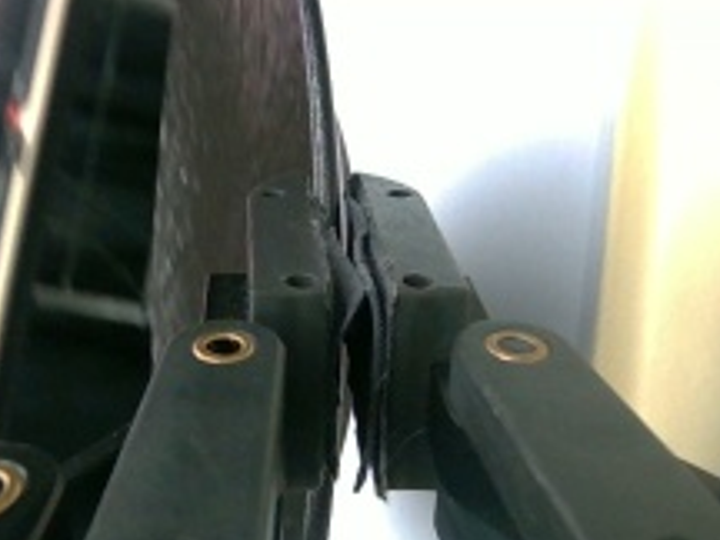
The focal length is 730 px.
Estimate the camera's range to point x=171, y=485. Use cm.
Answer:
6.0 cm
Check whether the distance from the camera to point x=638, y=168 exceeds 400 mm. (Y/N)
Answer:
N
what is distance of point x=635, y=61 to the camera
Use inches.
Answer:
9.0 in
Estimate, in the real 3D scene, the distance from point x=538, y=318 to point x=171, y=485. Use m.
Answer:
0.194 m
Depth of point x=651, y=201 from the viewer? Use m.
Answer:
0.212 m
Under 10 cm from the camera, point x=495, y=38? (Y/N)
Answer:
N
